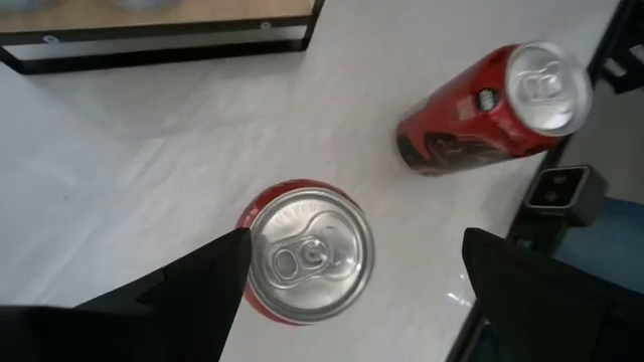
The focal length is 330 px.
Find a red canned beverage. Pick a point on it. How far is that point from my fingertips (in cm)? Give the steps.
Where the fingertips would meet: at (354, 241), depth ≈ 11.0 cm
Red canned beverage: at (499, 115), depth ≈ 17.0 cm
Forward = object depth - fingertip depth = 17.0 - 11.0 = 6.0 cm
Right of the fingertips ≈ 8.2 cm
Down from the fingertips ≈ -5.5 cm
Total distance = √(forward² + right² + down²) = √(6.0² + 8.2² + (-5.5)²) = 11.6 cm
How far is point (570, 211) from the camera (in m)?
0.254
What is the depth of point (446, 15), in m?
0.310
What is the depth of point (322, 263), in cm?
12.9
